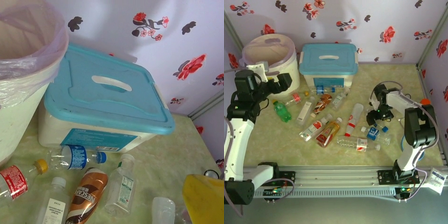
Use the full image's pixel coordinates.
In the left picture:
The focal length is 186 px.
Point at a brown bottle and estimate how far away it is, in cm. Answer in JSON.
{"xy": [88, 195], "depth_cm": 38.7}
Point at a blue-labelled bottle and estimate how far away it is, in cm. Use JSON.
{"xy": [76, 157], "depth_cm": 43.2}
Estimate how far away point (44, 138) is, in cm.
43.8
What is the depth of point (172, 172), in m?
0.622
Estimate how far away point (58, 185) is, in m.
0.389
